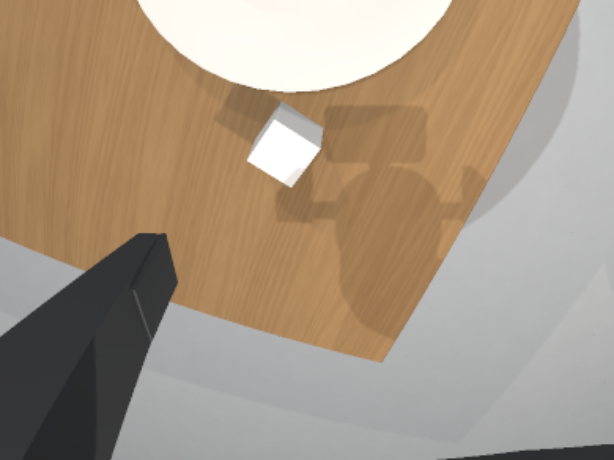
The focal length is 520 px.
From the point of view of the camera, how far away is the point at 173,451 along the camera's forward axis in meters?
1.711

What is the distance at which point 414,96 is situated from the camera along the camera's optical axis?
0.353 metres

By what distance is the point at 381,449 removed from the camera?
1.607m

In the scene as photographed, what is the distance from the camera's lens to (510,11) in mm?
312

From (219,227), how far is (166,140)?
8.5cm

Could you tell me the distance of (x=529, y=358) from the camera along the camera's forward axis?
1337 mm

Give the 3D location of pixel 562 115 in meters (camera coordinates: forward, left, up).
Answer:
(0.951, -0.518, 0.226)

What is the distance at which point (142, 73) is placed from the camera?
35.9 cm

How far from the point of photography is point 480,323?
1271mm

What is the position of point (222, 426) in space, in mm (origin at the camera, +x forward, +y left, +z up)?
(1588, 277, -628)

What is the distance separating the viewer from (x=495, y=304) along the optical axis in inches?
48.55
